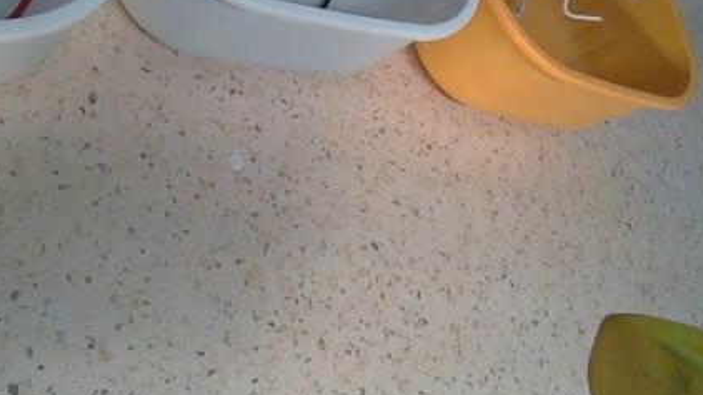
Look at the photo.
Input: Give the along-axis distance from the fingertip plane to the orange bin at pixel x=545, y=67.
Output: 196 millimetres
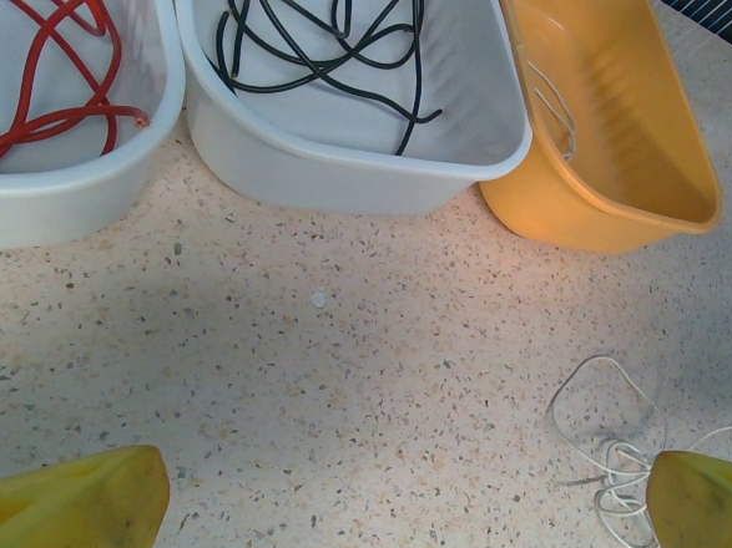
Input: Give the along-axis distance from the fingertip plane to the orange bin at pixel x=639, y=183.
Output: 288 millimetres
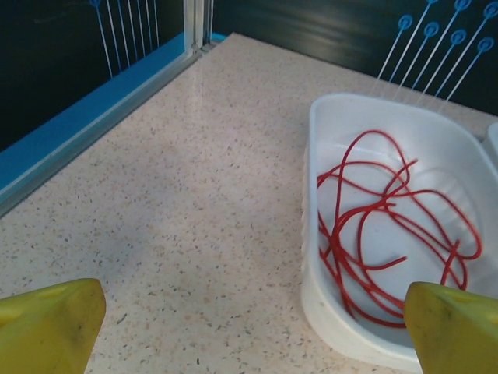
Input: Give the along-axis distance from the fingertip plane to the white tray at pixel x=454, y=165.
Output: 212 millimetres
